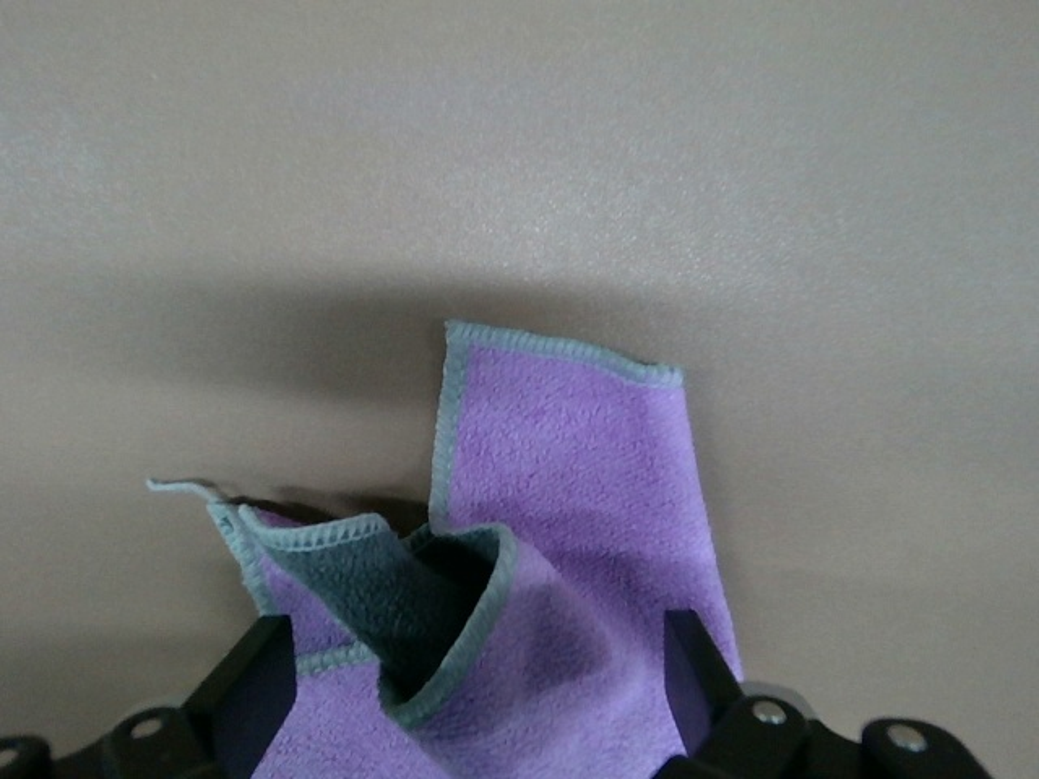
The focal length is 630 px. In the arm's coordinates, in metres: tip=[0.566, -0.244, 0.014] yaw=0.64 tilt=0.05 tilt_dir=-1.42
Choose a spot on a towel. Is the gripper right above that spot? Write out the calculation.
Towel: at (489, 645)
Where the gripper would land: (482, 620)
Error right in the picture ≈ 0.003 m
Error up in the picture ≈ 0.006 m (as if seen from straight overhead; perspective puts the point's pixel below the landing spot)
Picture right, in the arm's axes = (cos(yaw), sin(yaw)) = (cos(0.64), sin(0.64)) = (0.802, 0.597)
Picture up, in the arm's axes = (-sin(yaw), cos(yaw)) = (-0.597, 0.802)
Move = error right · picture right + error up · picture up = 0.003 · (0.802, 0.597) + 0.006 · (-0.597, 0.802) = (-0.001, 0.007) m
Goal = tip + move = (0.566, -0.244) + (-0.001, 0.007) = (0.565, -0.237) m
Distance to move = √((-0.001)² + 0.007²) = 0.007 m
Lined up (within 0.02 m)? 0.007 < 0.02, so yes
